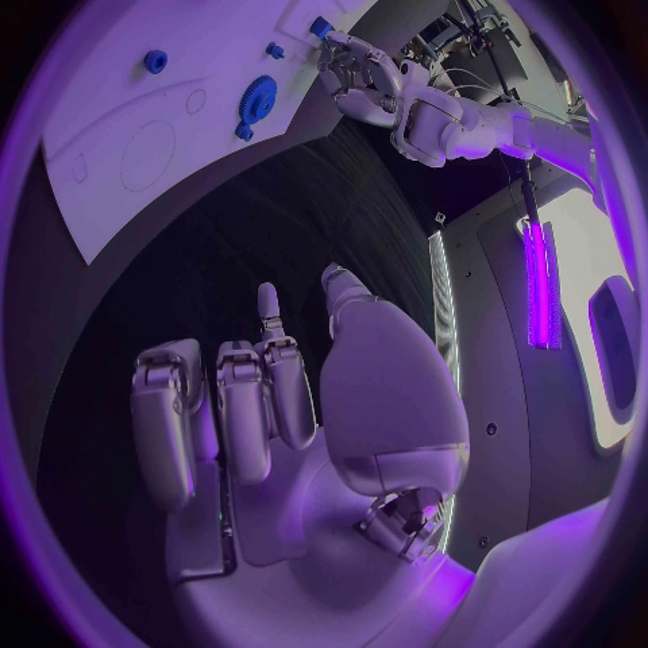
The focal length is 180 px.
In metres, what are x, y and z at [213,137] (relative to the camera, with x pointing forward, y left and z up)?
(0.165, 0.135, 0.193)

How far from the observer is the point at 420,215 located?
259.7 cm

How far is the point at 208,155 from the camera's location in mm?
185

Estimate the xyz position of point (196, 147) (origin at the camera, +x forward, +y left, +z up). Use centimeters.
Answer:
(15.3, 14.9, 17.3)

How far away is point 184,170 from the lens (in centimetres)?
16.3

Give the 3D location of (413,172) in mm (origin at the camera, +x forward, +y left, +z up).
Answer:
(2181, -1453, 1843)

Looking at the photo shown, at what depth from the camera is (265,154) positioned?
34.5cm

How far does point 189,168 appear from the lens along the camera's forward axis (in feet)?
0.554

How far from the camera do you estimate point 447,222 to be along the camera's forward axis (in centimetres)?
241.8

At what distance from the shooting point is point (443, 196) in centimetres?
219.4

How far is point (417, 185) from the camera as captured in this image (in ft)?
7.513

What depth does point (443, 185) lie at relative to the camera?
82.24 inches
